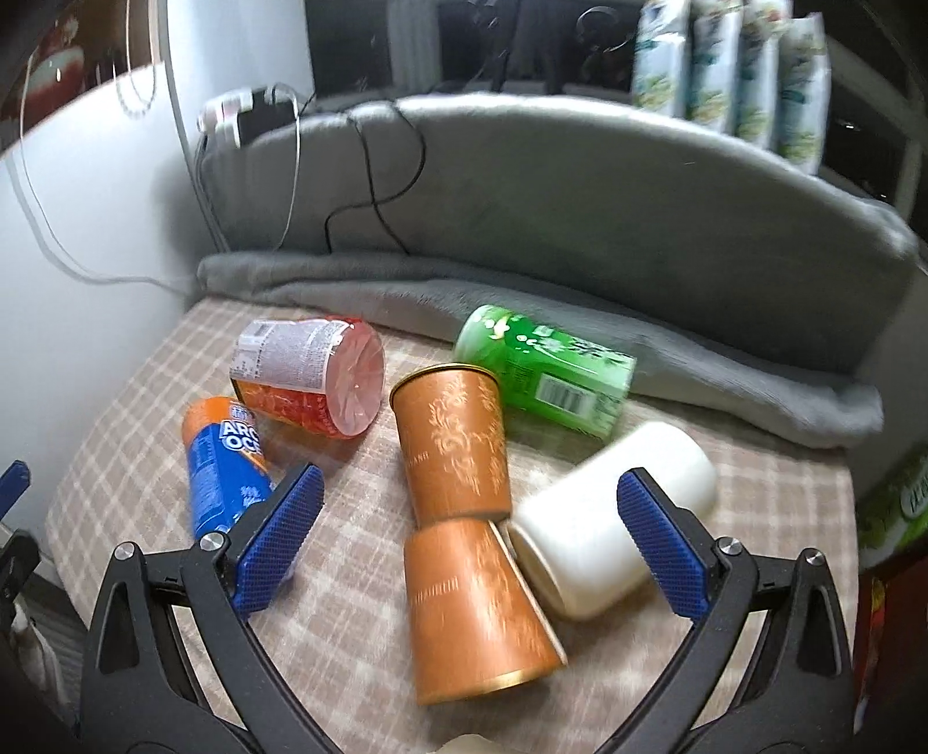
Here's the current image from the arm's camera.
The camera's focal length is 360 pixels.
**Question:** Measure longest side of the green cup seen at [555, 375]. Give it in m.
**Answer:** approximately 0.114 meters

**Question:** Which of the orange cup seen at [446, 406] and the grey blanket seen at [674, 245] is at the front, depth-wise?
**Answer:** the orange cup

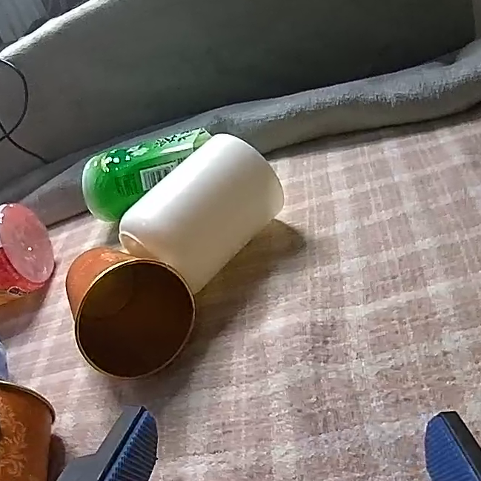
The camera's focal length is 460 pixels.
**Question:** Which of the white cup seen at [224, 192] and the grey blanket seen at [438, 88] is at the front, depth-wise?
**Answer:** the white cup

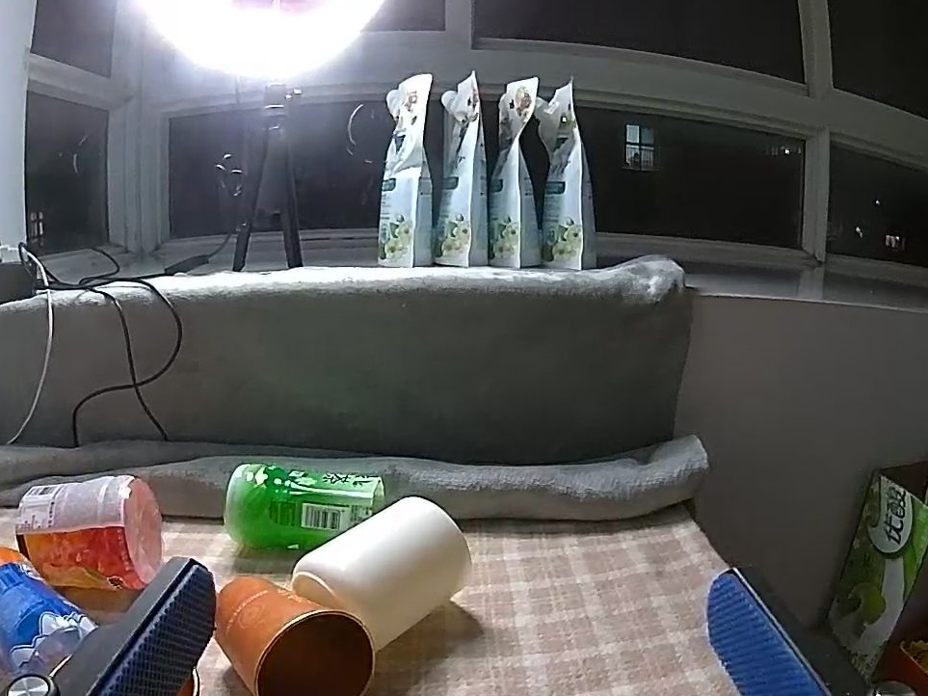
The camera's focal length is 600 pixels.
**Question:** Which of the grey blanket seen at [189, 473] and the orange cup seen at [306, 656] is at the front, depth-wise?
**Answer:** the orange cup

